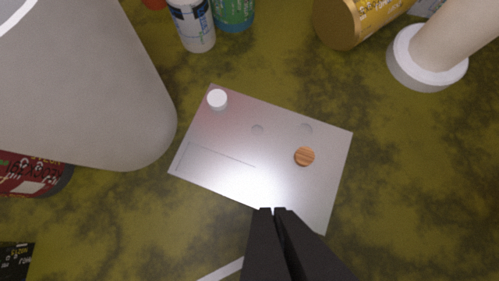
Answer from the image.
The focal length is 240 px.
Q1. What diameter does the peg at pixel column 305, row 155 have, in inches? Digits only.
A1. 0.8

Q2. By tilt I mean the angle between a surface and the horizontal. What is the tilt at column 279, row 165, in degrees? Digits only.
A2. 0

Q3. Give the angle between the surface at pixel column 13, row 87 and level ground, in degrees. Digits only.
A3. 89

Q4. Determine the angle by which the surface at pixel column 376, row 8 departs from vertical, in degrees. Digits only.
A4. 43

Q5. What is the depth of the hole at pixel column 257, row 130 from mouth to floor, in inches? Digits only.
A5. 0.2

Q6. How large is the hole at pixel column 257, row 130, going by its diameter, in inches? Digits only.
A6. 0.6

